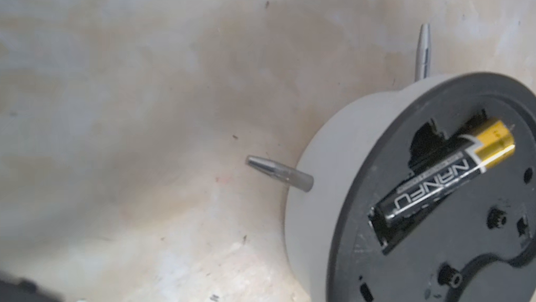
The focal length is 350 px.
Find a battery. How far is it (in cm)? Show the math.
Pixel: (480, 146)
Edges: (371, 221), (506, 127)
Apparent size = sqrt((506 - 371)**2 + (221 - 127)**2) = 165 px
Actual size ~ 5.5 cm
Distance from the camera = focal length * actual size / apparent size = 350 * 5.5 / 165 = 11.7 cm
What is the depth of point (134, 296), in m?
0.125
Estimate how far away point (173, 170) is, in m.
0.121
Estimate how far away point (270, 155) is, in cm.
13.8
